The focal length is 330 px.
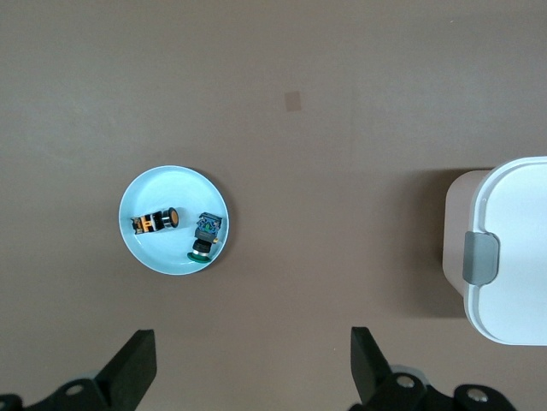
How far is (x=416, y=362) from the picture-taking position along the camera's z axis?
0.58 meters

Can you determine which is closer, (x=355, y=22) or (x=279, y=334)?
(x=355, y=22)

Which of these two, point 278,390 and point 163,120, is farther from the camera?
point 278,390

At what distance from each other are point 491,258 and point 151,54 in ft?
1.84

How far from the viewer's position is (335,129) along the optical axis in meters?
0.53

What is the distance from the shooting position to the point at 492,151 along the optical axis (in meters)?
0.52

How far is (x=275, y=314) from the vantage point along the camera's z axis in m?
0.58

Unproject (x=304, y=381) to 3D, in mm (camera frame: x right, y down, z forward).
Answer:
(52, 314, 601)

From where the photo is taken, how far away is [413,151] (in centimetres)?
52.6

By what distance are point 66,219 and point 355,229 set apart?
1.638 feet

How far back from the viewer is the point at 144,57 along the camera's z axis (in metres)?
0.52

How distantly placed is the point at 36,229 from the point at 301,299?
482 millimetres

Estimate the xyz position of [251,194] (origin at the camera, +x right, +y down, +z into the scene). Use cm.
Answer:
(-4.1, -2.4, 55.1)

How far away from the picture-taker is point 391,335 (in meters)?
0.58

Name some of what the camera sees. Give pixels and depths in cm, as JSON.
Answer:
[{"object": "orange switch", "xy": [155, 221], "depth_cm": 52.6}]

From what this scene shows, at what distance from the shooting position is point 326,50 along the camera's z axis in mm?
508

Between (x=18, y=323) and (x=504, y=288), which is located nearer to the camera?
(x=504, y=288)

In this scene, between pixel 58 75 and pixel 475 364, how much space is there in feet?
2.82
